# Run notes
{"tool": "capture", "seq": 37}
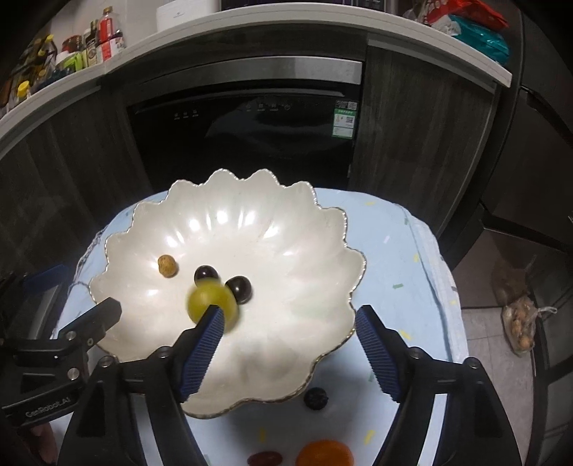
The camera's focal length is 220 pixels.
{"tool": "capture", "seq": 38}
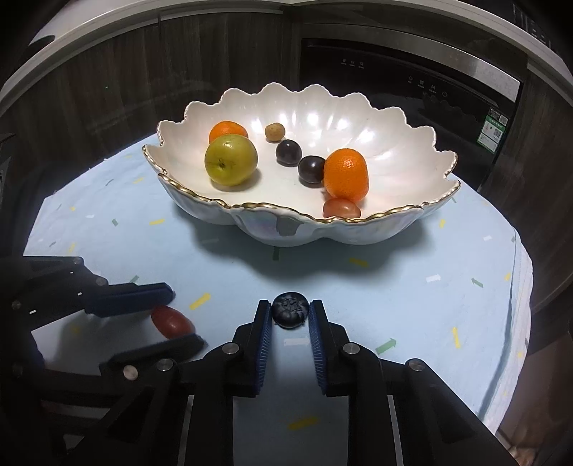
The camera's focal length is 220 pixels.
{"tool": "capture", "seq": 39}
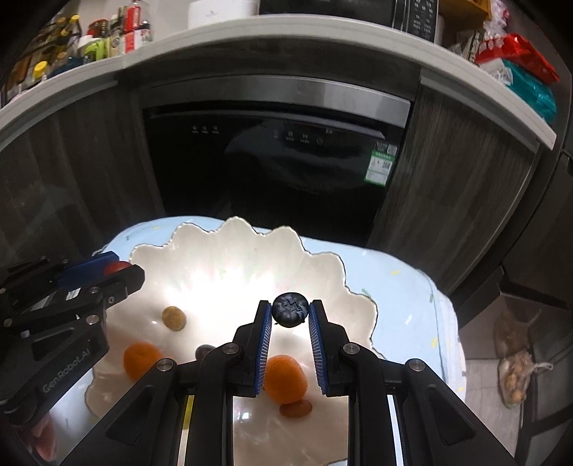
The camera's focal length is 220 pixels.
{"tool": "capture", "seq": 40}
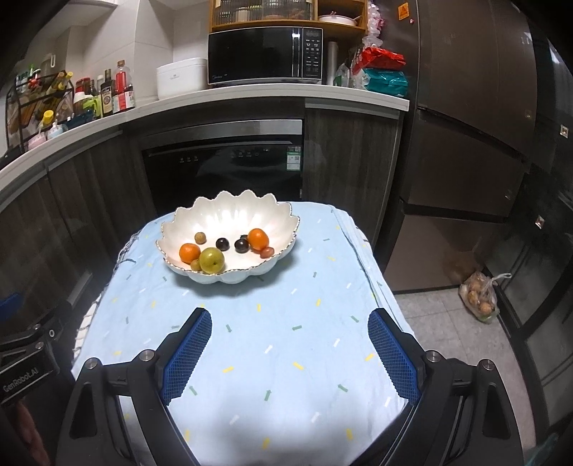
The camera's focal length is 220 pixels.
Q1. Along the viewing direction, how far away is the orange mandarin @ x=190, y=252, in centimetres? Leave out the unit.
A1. 38.8

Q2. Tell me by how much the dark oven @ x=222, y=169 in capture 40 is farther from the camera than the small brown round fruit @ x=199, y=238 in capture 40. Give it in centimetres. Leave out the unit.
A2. 25.0

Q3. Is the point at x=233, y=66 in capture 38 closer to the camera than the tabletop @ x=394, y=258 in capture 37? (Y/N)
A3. N

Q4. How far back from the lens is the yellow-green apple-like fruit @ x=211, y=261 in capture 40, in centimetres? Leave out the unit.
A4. 36.9

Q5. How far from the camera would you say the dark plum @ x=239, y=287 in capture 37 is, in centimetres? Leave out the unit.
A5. 21.3

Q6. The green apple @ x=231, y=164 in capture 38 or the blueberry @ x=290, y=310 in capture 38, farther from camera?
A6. green apple

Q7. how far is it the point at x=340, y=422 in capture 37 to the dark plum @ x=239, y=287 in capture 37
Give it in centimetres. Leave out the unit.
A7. 16.5

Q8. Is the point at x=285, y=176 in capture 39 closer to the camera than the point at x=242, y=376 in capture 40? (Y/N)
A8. N

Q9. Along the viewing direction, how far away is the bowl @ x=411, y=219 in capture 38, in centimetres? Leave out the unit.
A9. 9.8

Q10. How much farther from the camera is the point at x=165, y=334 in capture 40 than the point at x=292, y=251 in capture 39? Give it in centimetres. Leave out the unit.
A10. 4.3

